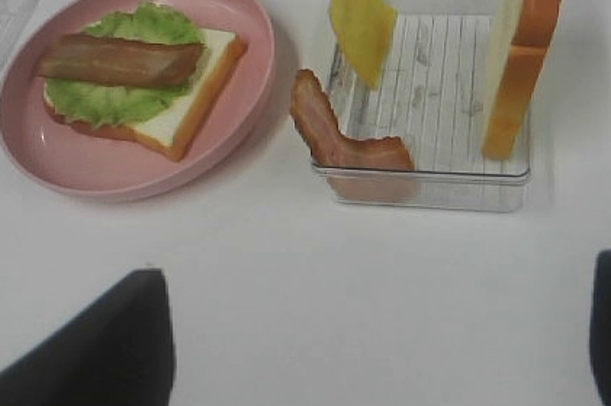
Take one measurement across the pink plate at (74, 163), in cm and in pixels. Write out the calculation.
Actual size ≈ 19.9 cm
Opposite edges: (0, 133), (273, 42)
Size in pixels = √((273 − 0)² + (133 − 42)²) = 288 px
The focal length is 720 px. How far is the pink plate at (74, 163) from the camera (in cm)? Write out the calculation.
Depth = focal length × actual size ÷ size in pixels = 720 × 19.9 ÷ 288 = 49.7 cm
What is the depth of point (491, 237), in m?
0.446
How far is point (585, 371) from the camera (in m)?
0.393
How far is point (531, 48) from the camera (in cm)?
39.7
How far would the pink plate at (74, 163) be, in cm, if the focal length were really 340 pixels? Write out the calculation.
Depth = focal length × actual size ÷ size in pixels = 340 × 19.9 ÷ 288 = 23.5 cm
